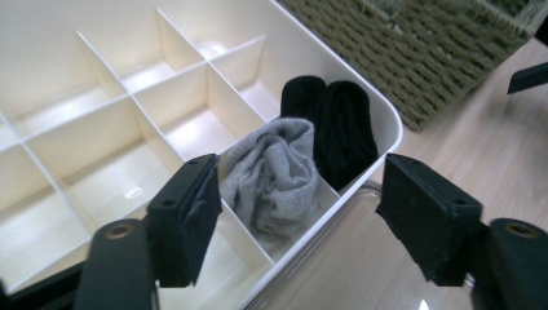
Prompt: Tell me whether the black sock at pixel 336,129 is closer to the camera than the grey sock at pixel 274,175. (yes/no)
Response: no

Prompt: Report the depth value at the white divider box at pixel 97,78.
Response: Estimated at 0.209 m.

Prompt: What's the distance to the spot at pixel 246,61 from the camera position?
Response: 0.229 m from the camera.

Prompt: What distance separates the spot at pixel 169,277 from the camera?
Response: About 0.071 m.

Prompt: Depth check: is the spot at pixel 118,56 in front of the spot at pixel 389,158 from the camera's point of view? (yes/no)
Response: no

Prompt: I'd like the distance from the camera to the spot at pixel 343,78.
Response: 0.191 m or so.

